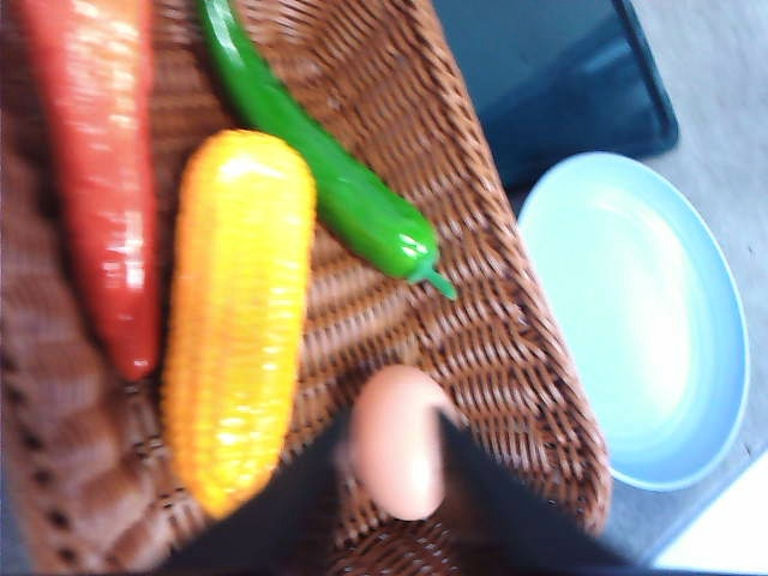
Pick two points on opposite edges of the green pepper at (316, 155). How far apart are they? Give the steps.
Real size: about 14.5 cm
Edge pixels: (202, 27), (436, 290)
Size in the image = sqrt((436 - 202)^2 + (290 - 27)^2) = 352 px
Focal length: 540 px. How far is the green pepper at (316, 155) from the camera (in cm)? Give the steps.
Distance = focal length * real size / size in the image = 540 * 14.5 / 352 = 22.2 cm
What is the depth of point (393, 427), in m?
0.21
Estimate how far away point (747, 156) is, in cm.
47.7
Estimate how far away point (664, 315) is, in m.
0.37
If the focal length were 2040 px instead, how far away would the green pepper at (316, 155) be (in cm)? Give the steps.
Distance = focal length * real size / size in the image = 2040 * 14.5 / 352 = 84.0 cm
